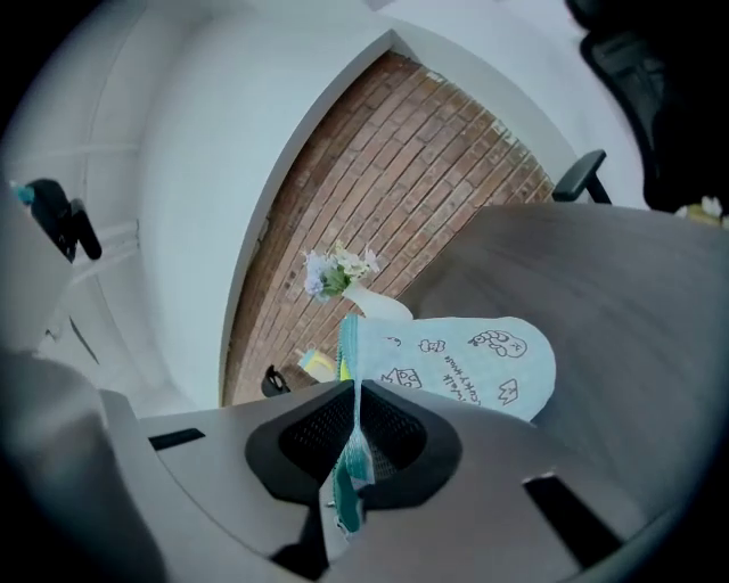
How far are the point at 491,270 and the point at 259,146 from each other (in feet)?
2.673

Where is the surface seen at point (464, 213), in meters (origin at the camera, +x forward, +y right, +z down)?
(0.540, 0.380, -0.298)

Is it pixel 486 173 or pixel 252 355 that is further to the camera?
pixel 252 355

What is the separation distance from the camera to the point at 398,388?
0.298 ft

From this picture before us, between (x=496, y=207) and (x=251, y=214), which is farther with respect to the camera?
(x=251, y=214)

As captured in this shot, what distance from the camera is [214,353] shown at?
1051 mm

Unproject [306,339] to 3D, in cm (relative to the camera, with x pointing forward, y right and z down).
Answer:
(94.0, -30.3, 25.7)

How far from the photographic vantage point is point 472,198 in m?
0.512

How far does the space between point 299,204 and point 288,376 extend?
1119 millimetres

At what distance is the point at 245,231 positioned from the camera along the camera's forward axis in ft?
1.969

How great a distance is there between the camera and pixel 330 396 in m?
0.086

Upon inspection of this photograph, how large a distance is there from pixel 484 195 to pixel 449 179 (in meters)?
0.144

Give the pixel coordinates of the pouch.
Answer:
[472,362]

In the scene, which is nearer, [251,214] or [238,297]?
[251,214]

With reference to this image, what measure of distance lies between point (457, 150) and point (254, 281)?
3.603ft

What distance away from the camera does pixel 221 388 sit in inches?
57.83

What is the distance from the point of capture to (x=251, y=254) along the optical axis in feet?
2.420

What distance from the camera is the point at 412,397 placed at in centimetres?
7.9
